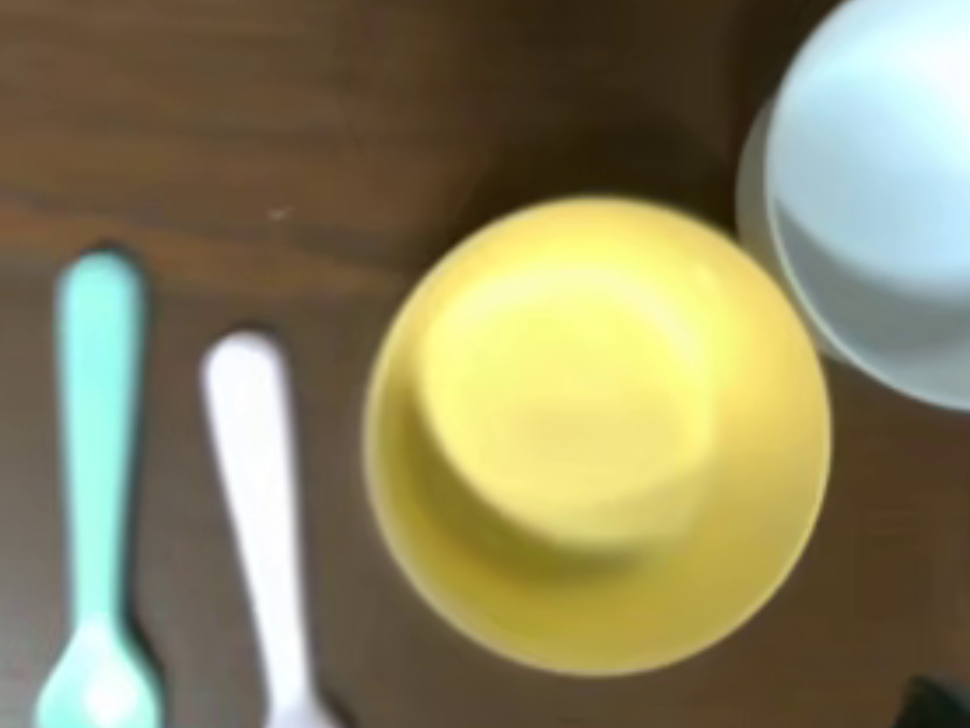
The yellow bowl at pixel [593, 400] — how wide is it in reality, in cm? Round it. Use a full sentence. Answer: The yellow bowl at pixel [593, 400] is approximately 12 cm in width.
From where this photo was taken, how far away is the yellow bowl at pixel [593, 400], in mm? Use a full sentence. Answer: Looking through the camera, the yellow bowl at pixel [593, 400] is about 331 mm away.
